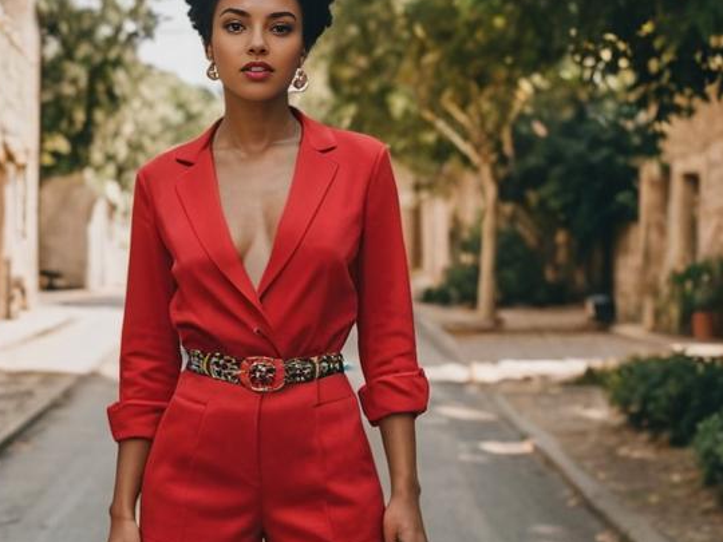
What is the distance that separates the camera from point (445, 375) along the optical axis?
54.5 ft

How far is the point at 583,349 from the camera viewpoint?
63.8 feet

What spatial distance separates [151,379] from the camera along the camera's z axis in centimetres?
282

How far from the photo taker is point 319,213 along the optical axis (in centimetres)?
270

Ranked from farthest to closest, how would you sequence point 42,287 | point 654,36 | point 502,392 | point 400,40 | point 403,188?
1. point 403,188
2. point 42,287
3. point 400,40
4. point 502,392
5. point 654,36

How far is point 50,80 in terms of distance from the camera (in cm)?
3531

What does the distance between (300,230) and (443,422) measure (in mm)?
9956

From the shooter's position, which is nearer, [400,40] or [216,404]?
[216,404]

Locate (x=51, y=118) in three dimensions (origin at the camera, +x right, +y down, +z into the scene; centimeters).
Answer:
(-756, -372, 3604)

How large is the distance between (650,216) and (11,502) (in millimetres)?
16607

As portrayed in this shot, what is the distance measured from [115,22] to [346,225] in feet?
112

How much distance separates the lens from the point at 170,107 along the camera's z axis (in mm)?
64370

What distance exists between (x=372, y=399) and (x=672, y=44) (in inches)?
245

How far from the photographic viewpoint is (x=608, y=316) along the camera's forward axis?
78.4ft

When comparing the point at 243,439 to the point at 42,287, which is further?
the point at 42,287

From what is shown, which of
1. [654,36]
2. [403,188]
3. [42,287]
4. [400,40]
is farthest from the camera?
[403,188]

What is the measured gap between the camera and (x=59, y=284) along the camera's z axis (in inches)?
1526

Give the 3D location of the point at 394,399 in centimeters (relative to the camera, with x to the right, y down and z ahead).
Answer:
(6, 24, 274)

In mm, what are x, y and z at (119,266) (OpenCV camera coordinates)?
(-7842, -133, 47760)

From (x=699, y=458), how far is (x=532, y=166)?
19.5m

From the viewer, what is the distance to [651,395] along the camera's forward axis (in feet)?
34.6

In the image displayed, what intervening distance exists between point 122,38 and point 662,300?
1869 cm

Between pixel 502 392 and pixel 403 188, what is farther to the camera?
pixel 403 188
